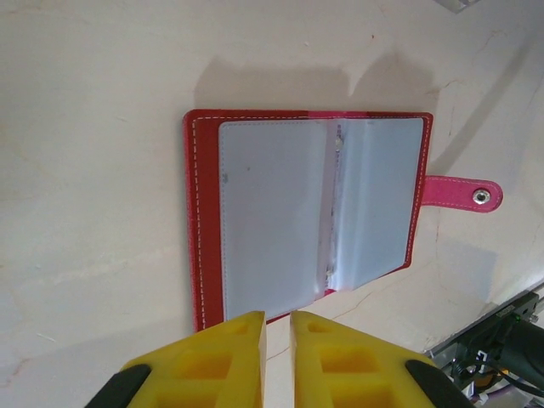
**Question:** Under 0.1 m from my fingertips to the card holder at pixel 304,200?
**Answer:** Yes.

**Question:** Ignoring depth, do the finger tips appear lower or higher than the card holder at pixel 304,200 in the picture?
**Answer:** Lower.

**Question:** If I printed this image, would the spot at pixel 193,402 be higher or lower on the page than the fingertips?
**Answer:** Lower.

